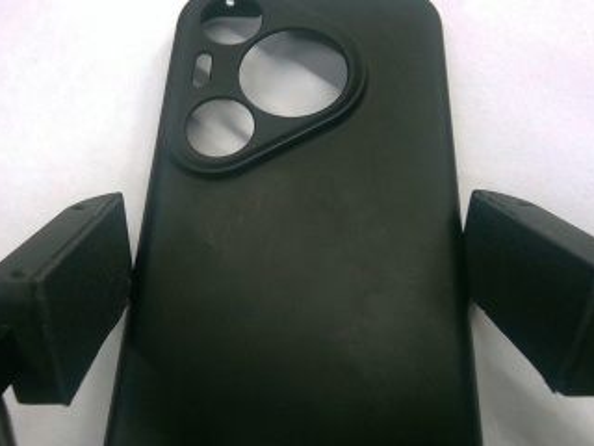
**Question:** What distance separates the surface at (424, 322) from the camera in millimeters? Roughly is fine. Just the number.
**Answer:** 82

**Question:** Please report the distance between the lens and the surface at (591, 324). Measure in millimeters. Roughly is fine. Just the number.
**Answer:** 64

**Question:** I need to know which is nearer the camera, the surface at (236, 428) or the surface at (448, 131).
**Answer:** surface at (236, 428)

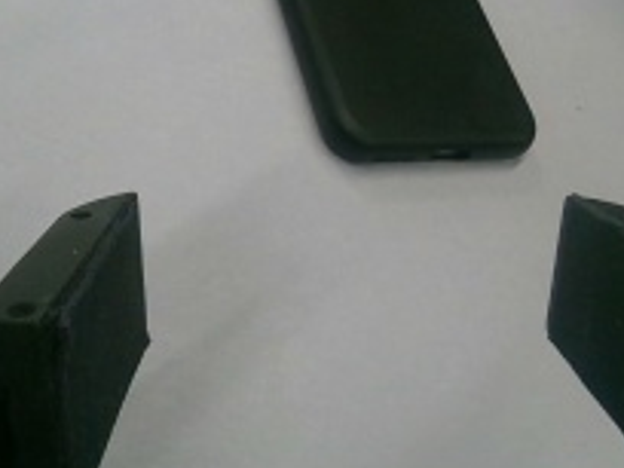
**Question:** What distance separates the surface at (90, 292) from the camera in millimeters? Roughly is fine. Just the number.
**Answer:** 77

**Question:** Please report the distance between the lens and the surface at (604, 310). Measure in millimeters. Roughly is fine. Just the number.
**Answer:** 96

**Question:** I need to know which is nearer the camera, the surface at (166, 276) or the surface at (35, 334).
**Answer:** surface at (35, 334)

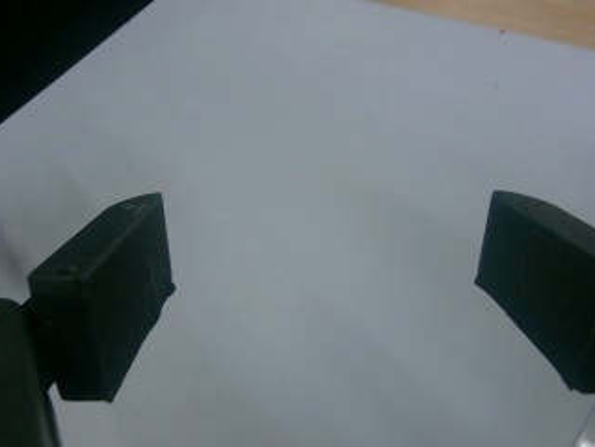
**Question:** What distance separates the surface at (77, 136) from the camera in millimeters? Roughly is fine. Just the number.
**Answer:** 394

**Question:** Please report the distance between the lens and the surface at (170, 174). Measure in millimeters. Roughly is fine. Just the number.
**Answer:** 326

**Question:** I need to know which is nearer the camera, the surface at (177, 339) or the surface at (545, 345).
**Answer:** surface at (545, 345)

